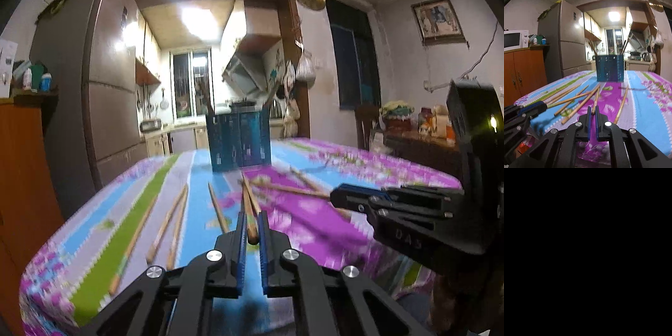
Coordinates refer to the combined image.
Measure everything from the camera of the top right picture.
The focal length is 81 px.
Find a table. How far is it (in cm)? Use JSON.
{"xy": [652, 102], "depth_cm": 18.3}
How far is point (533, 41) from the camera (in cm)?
62.8
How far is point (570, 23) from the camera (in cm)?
80.0
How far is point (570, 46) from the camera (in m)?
0.91
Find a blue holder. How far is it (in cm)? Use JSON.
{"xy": [610, 68], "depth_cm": 37.8}
